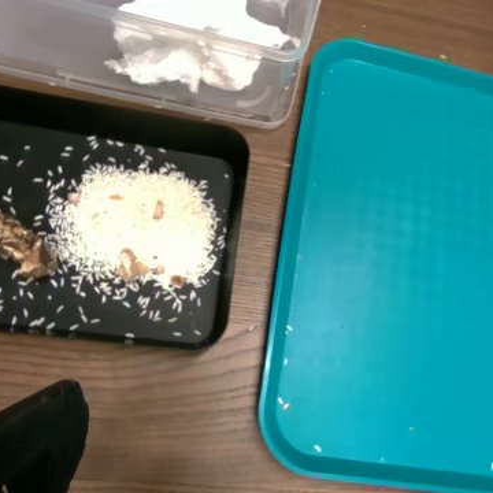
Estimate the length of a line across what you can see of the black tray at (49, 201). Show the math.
True size ≈ 18.4 cm
Endpoints: (37, 332), (60, 97)
Size in pixels = √((60 - 37)² + (332 - 97)²) = 236 px
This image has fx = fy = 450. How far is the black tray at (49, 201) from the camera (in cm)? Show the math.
Depth = focal length × true size / size in pixels = 450 × 18.4 / 236 = 35.1 cm
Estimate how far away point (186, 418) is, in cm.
33.7
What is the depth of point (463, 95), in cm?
48.5
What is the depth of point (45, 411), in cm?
8.0
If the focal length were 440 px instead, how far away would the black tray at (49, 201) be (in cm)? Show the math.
Depth = focal length × true size / size in pixels = 440 × 18.4 / 236 = 34.3 cm
